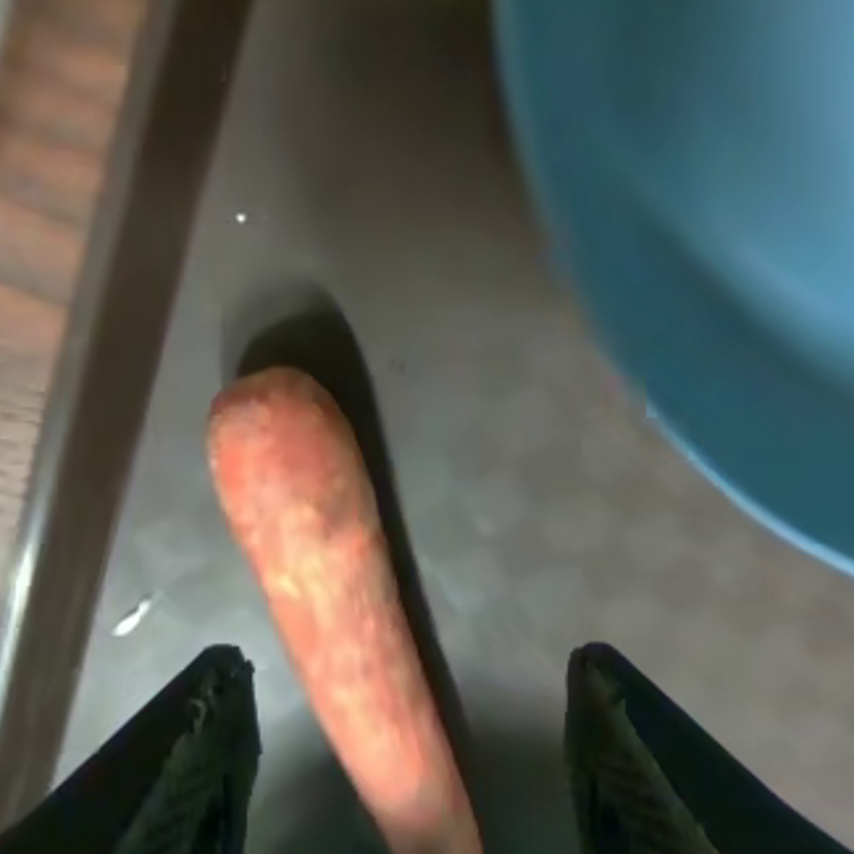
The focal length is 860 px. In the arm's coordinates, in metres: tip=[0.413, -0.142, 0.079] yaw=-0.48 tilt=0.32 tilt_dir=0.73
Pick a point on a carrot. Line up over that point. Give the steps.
Carrot: pixel (292, 482)
Spot straight below the gripper: (359, 532)
Gap right in the image ≈ -0.011 m
Gap up in the image ≈ 0.010 m
Image right, in the arm's axes = (cos(yaw), sin(yaw)) = (cos(-0.48), sin(-0.48)) = (0.887, -0.462)
Image up, in the arm's axes = (-sin(yaw), cos(yaw)) = (0.462, 0.887)
Move = gap right × image right + gap up × image up = -0.011 × (0.887, -0.462) + 0.010 × (0.462, 0.887) = (-0.005, 0.014) m
New position = tip + move = (0.413, -0.142) + (-0.005, 0.014) = (0.408, -0.128) m
Length of the move = √((-0.005)² + 0.014²) = 0.015 m
Lined up already (within 0.02 m)? 0.015 < 0.02, so yes
